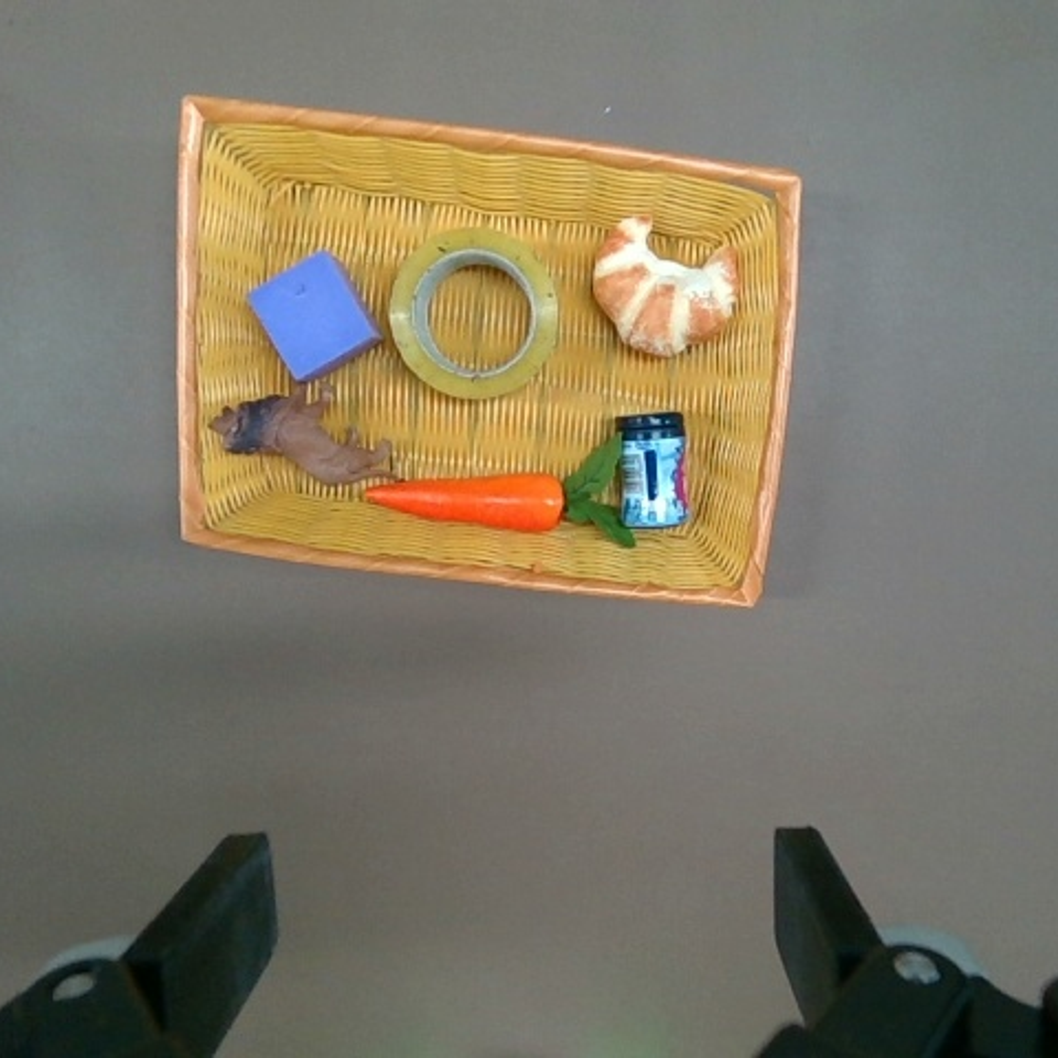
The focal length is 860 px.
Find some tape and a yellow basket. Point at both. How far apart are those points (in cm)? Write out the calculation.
Tape: at (468, 247), depth ≈ 55.6 cm
Yellow basket: at (281, 186), depth ≈ 58.4 cm
Gap across the image ≈ 14.3 cm
Depth gap = 58.4 − 55.6 = 2.8 cm
Straight-line distance = √(gap across the image² + depth gap²) = √(14.3² + 2.8²) = 14.6 cm
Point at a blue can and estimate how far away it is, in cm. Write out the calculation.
Location: (653, 439)
Opposite edges: (651, 415), (656, 528)
Span in the image = √((656 − 651)² + (528 − 415)²) = 113 px
Real span ≈ 7.7 cm
Depth = focal length × real span ÷ span in the image = 860 × 7.7 ÷ 113 = 58.6 cm
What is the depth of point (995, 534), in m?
0.645
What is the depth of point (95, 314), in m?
0.608
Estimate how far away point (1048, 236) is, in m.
0.612
